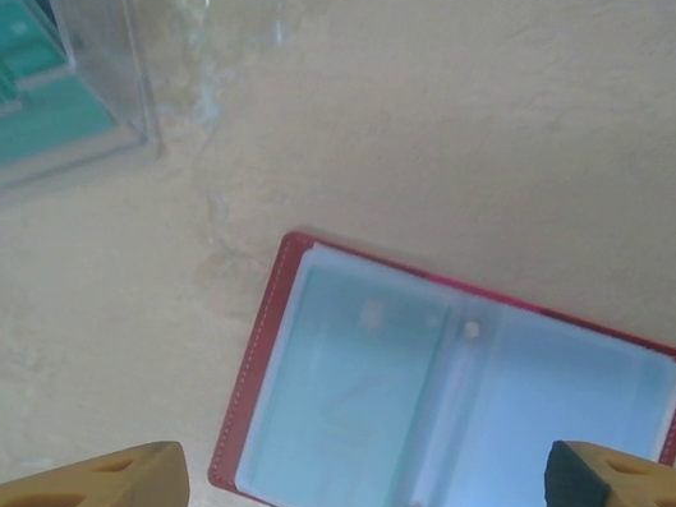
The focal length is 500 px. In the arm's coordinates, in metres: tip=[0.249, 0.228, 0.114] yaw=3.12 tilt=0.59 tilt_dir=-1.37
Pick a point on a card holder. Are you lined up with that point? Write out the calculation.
Card holder: at (458, 427)
Where the gripper would land: (406, 403)
Gap right in the picture ≈ 0.018 m
Gap up in the picture ≈ -0.009 m
Picture right, in the arm's axes = (cos(yaw), sin(yaw)) = (cos(3.12), sin(3.12)) = (-1.000, 0.022)
Picture up, in the arm's axes = (-sin(yaw), cos(yaw)) = (-0.022, -1.000)
Move = gap right × picture right + gap up × picture up = 0.018 × (-1.000, 0.022) + (-0.009) × (-0.022, -1.000) = (-0.018, 0.009) m
New position = tip + move = (0.249, 0.228) + (-0.018, 0.009) = (0.231, 0.237) m
Length of the move = √((-0.018)² + 0.009²) = 0.02012 m
Lined up (within 0.02 m)? 0.02012 ≥ 0.02, so no
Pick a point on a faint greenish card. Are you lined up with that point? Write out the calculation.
Faint greenish card: at (343, 402)
Where the gripper would land: (406, 403)
Gap right in the picture ≈ -0.024 m
Gap up in the picture ≈ -0.001 m
Picture right, in the arm's axes = (cos(yaw), sin(yaw)) = (cos(3.12), sin(3.12)) = (-1.000, 0.022)
Picture up, in the arm's axes = (-sin(yaw), cos(yaw)) = (-0.022, -1.000)
Move = gap right × picture right + gap up × picture up = -0.024 × (-1.000, 0.022) + (-0.001) × (-0.022, -1.000) = (0.024, 0.000) m
New position = tip + move = (0.249, 0.228) + (0.024, 0.000) = (0.273, 0.228) m
Length of the move = √(0.024² + 0.000²) = 0.024 m
Lined up (within 0.02 m)? 0.024 ≥ 0.02, so no
